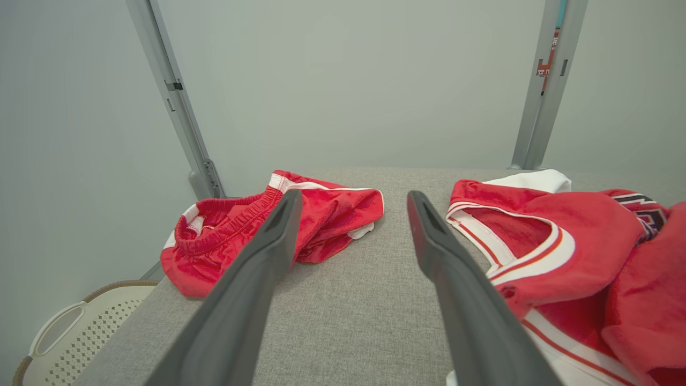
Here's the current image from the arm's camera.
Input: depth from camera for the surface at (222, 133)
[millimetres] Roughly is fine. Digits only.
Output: 852
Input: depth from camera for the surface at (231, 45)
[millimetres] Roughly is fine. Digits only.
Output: 705
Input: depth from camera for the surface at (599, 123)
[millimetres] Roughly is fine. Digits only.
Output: 594
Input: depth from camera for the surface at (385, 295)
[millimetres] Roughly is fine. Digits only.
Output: 230
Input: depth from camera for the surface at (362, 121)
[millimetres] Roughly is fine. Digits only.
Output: 728
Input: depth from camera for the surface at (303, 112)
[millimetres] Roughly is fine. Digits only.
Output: 755
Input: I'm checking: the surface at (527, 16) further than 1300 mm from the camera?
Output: No.
